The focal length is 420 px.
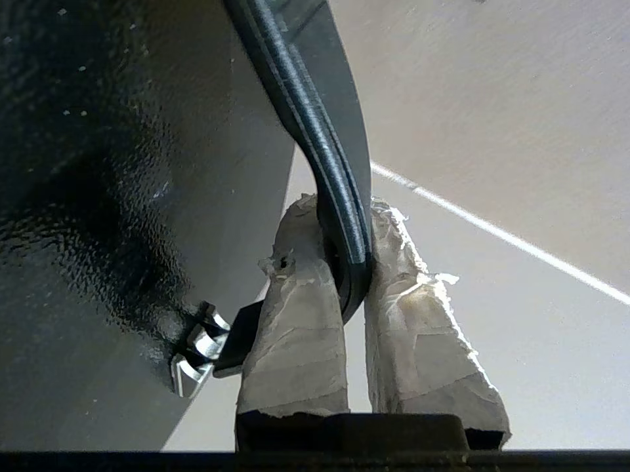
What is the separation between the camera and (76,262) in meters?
0.083

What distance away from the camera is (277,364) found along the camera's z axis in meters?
0.071

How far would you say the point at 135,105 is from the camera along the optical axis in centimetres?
8.2

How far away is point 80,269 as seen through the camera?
0.279 ft
